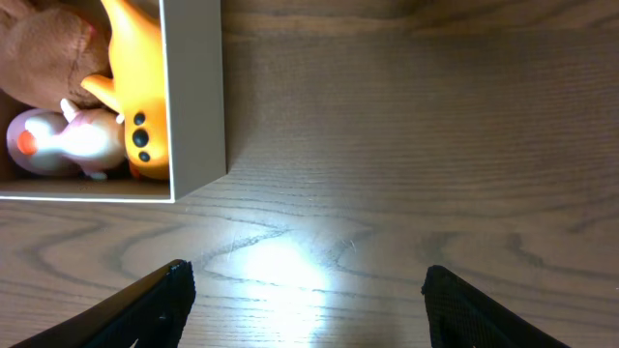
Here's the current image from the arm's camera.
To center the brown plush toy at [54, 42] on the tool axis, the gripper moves 183mm to the left and 64mm up.
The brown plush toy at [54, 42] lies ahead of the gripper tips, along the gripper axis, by 169mm.
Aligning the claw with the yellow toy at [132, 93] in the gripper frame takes 135mm to the left and 27mm up.
